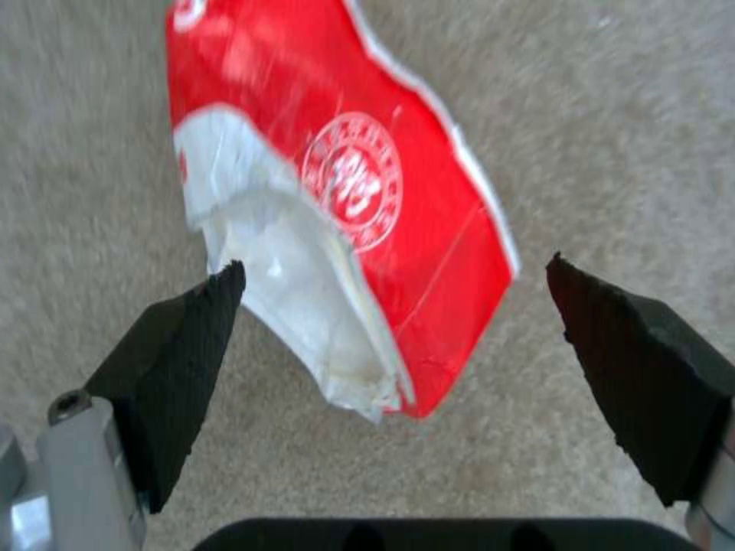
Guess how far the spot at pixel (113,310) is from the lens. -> The camera is 15.8 cm from the spot at pixel (113,310).
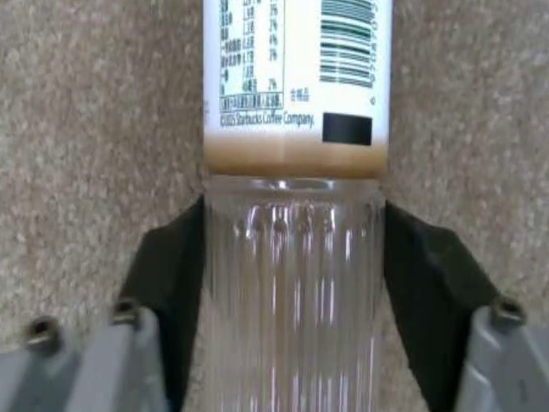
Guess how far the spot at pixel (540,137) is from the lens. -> The camera is 16.9 cm from the spot at pixel (540,137).
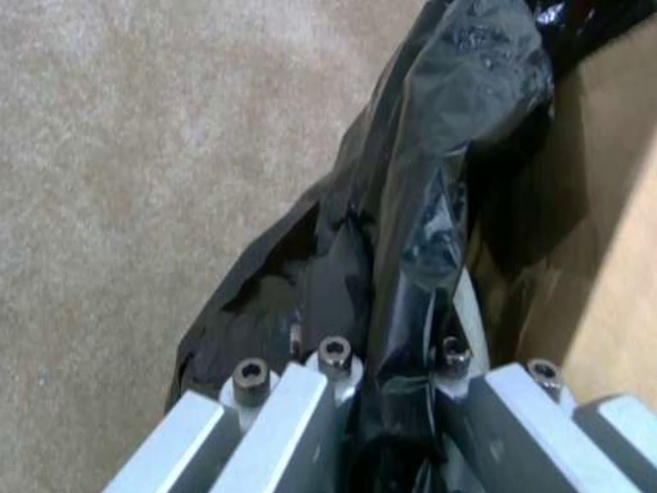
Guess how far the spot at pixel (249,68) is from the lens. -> The camera is 60.8 cm from the spot at pixel (249,68).
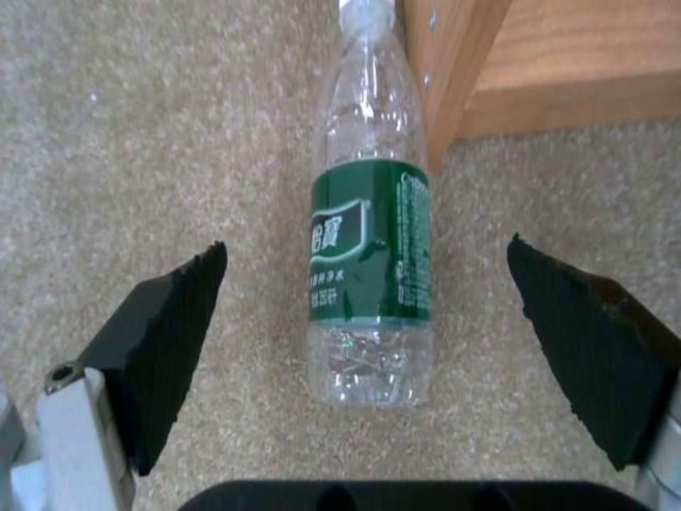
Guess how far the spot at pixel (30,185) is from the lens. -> The camera is 24.0 cm from the spot at pixel (30,185).
